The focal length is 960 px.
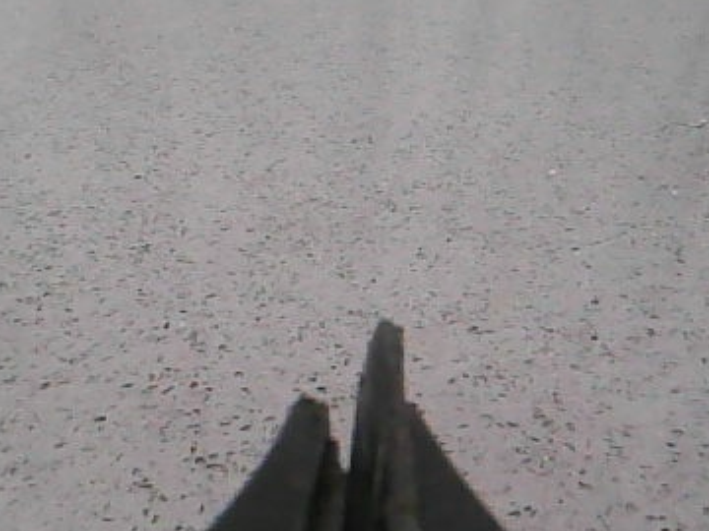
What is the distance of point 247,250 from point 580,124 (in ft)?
0.572

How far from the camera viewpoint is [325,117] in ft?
1.371

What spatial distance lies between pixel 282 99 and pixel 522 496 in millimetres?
269

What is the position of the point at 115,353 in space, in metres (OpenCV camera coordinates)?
(-0.063, 0.023, 0.258)

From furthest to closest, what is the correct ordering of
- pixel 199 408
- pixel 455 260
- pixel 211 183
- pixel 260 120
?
pixel 260 120
pixel 211 183
pixel 455 260
pixel 199 408

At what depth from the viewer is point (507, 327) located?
27.0cm

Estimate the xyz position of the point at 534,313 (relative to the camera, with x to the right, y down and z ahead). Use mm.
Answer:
(52, 14, 277)

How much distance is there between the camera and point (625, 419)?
0.768 feet

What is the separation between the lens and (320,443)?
101mm

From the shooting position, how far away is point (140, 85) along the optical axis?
0.453m

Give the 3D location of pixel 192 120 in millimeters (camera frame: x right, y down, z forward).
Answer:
(-69, -62, 412)

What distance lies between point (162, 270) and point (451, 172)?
12.3 cm

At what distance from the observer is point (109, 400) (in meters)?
0.240

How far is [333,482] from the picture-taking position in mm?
102

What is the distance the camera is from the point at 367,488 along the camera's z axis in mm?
99

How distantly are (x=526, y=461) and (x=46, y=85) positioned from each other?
318 millimetres

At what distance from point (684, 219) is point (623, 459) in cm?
13.5

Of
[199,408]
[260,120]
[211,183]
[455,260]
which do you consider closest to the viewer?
[199,408]

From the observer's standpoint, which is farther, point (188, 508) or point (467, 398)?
point (467, 398)

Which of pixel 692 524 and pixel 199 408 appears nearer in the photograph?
pixel 692 524

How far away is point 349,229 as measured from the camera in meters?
0.322

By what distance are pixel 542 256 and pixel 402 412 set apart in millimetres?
212
